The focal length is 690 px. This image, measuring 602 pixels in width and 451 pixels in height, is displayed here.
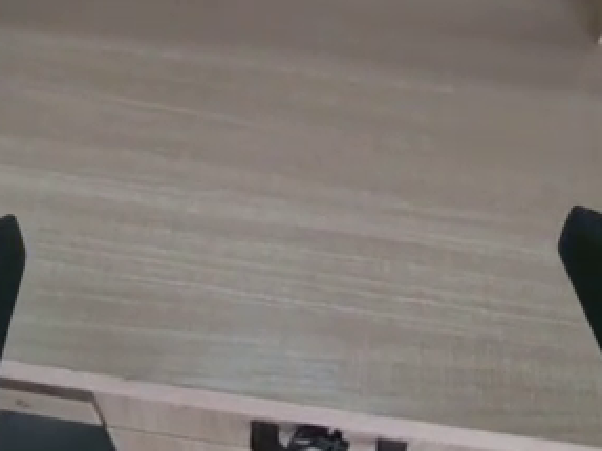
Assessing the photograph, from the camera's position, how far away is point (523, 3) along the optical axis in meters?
0.607

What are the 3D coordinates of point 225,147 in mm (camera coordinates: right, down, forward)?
(-55, -55, 486)

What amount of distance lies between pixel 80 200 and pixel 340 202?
0.575 ft

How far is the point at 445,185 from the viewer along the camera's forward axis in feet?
1.620

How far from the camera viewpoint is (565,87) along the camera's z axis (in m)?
0.562

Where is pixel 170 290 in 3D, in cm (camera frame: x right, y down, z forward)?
(-8.2, 4.1, 41.9)

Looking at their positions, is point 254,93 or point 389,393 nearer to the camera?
point 389,393

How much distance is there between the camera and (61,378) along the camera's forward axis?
39.3 cm

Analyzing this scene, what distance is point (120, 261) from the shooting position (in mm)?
426

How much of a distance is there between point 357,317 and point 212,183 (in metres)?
0.135

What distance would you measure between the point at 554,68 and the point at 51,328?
1.422ft

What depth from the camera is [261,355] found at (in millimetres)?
404

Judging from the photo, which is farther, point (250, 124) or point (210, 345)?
point (250, 124)

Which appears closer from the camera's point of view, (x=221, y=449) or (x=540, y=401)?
(x=540, y=401)

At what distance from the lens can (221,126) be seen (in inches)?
19.55

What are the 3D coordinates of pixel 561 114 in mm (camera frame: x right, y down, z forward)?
(195, -83, 545)

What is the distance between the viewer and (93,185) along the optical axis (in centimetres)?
45.4

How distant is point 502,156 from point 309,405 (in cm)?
24.2

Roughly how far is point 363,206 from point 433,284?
0.071 metres

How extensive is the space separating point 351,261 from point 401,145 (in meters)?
0.108

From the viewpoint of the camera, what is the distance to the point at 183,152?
479mm
